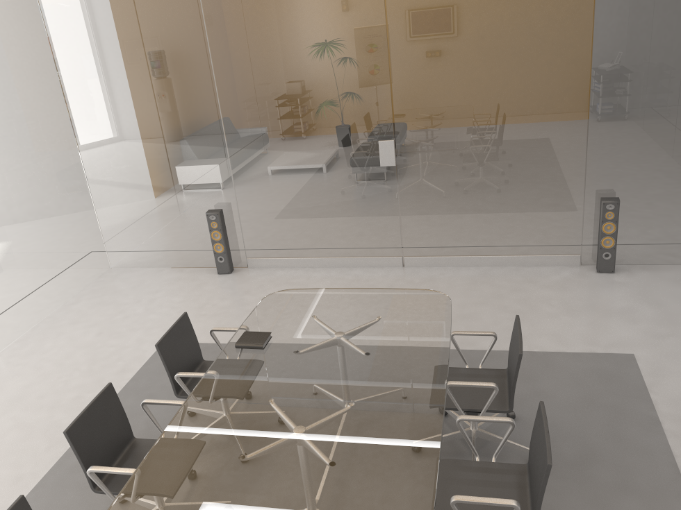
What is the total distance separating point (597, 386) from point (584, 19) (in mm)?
2996

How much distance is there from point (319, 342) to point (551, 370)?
5.94ft

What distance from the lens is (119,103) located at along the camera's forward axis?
6.31 metres

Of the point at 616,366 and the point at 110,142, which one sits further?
the point at 110,142

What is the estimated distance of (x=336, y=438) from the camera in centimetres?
288

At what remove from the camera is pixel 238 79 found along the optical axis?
19.5 feet

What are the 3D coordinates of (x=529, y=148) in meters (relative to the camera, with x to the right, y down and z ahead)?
(1.72, -0.97, 5.61)

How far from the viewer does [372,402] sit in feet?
10.2

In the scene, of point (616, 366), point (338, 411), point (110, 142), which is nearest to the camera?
point (338, 411)

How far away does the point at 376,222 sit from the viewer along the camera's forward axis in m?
6.22

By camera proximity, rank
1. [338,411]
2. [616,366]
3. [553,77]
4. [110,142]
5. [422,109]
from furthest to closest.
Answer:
1. [110,142]
2. [422,109]
3. [553,77]
4. [616,366]
5. [338,411]

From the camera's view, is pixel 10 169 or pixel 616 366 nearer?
pixel 616 366

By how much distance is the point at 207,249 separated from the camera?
6784 millimetres

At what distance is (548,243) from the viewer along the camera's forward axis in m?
5.92

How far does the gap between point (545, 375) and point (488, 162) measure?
220 cm

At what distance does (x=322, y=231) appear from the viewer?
6387 mm

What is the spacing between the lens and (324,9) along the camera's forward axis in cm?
551

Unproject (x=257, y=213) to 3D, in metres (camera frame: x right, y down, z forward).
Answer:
(-0.87, -0.44, 6.47)

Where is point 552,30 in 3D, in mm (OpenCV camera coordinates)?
(1777, -1885, 5190)

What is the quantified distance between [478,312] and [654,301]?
4.79ft

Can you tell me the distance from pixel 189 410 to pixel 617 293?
3884 mm

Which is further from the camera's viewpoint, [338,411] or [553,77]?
[553,77]

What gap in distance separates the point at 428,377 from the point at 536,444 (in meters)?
0.65
